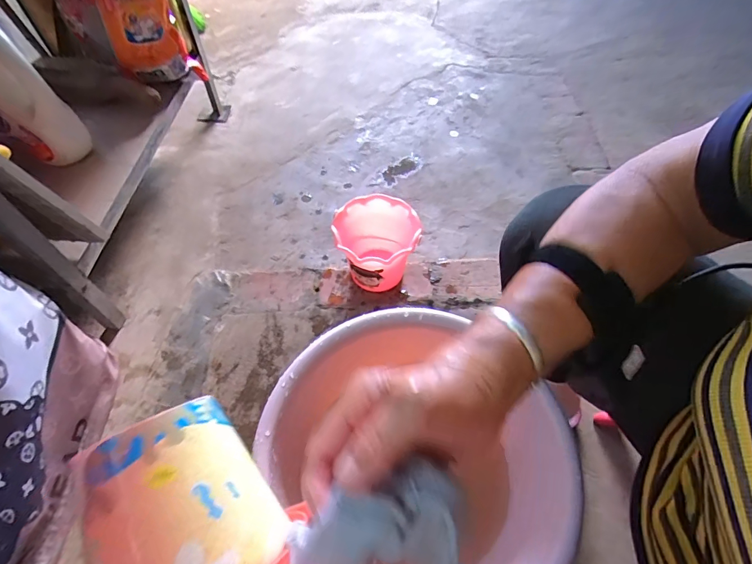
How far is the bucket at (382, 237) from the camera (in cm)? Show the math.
Edge pixels: (376, 193), (376, 292)
Real span ≈ 20.1 cm
Span in the image = 292 − 193 = 99 px
Focal length ≈ 400 px
Depth = focal length × real span / span in the image = 400 × 20.1 / 99 = 81.2 cm
